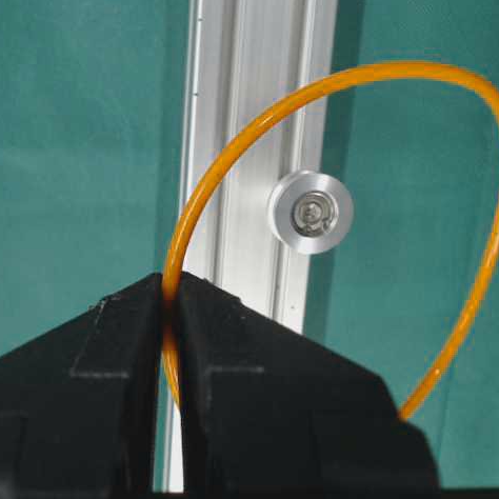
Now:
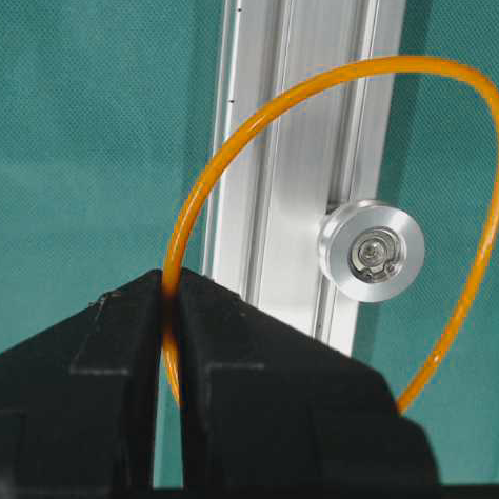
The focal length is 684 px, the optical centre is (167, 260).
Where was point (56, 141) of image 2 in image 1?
[52, 133]
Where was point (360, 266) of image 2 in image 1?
[301, 225]
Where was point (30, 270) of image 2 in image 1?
[31, 243]
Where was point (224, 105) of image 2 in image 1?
[190, 98]
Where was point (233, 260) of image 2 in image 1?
[202, 228]
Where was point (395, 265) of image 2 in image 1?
[330, 222]
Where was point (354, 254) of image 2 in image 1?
[295, 214]
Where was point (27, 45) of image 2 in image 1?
[27, 53]
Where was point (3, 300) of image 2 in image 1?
[9, 269]
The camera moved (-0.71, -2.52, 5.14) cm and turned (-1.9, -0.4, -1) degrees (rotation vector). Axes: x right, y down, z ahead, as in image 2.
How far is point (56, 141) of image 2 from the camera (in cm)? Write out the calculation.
Same point in image 1: (52, 133)
Lens distortion: small
With the camera's turn undone = (52, 133) rotated by (1.9, 0.4, 1) degrees = (59, 108)
Shift in y = 108 - 141 = -33 px
Pixels from centre = 108 - 260 = -152 px
Depth = (focal length * move down - pixels from centre * move ahead) / shift = (684 * (-2.52) - (-152) * 5.14) / (-33) = (-1723.68 - (-781.28)) / (-33) = -942.4 / (-33) = 28.6 cm
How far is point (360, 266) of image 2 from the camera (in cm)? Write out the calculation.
Same point in image 1: (301, 225)
Lens distortion: small
With the camera's turn undone = (301, 225) rotated by (1.9, 0.4, 1) degrees = (307, 205)
Shift in y = 205 - 266 = -61 px
Pixels from centre = 205 - 260 = -55 px
Depth = (focal length * move down - pixels from centre * move ahead) / shift = (684 * (-2.52) - (-55) * 5.14) / (-61) = (-1723.68 - (-282.7)) / (-61) = -1440.98 / (-61) = 23.6 cm
